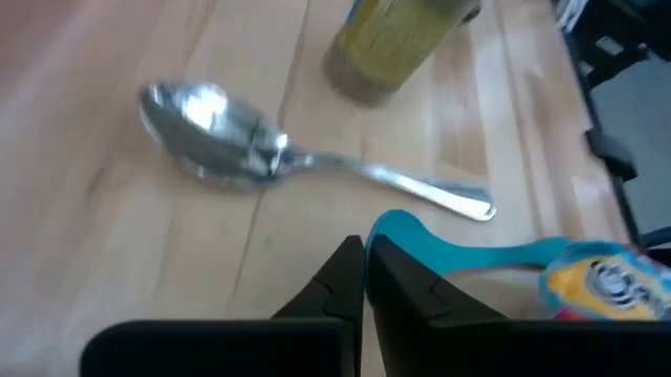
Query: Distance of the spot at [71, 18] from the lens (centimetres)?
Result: 13.2
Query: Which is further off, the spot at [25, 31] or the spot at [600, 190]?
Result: spot at [600, 190]
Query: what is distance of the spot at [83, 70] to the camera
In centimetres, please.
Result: 12.6
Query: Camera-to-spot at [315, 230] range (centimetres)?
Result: 14.1
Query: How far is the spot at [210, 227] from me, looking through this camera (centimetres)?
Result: 12.3
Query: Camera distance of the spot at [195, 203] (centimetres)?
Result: 12.4
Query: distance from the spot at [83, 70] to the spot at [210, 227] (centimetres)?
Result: 7.6
